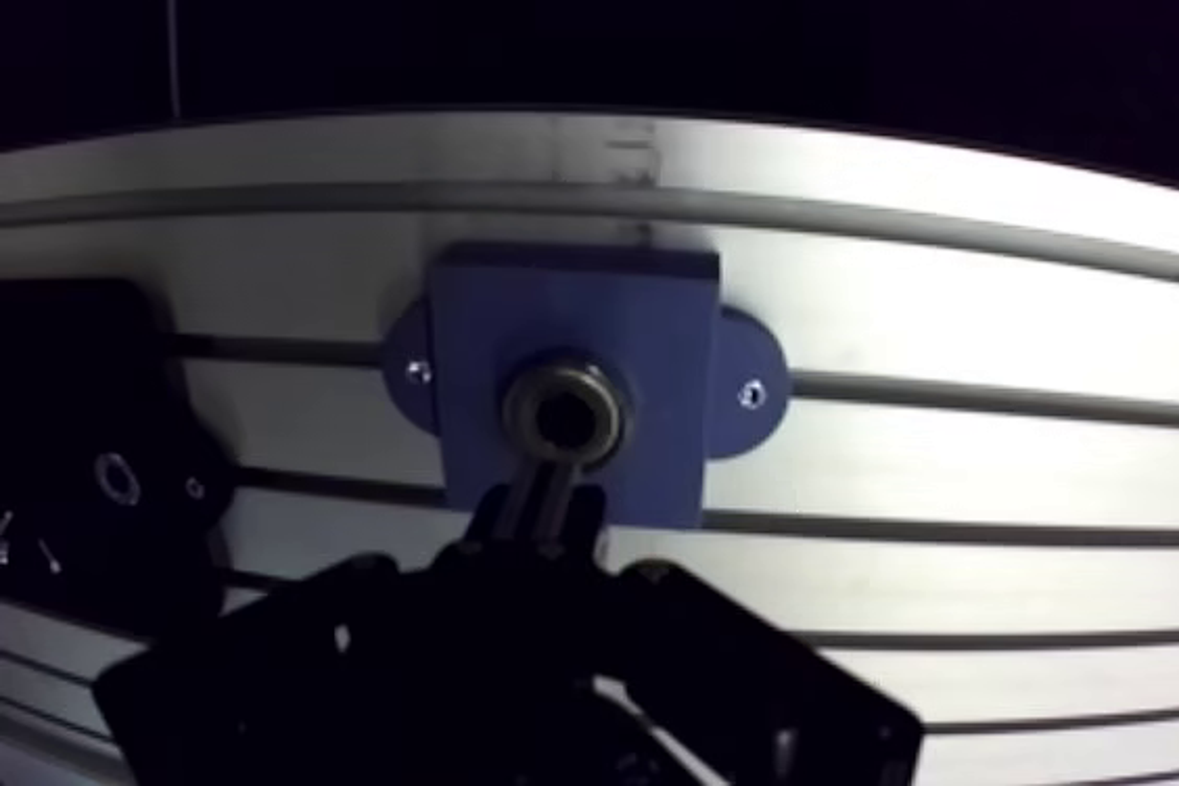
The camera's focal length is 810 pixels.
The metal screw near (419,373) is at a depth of 0.226 metres.
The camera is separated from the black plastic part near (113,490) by 0.252 metres.
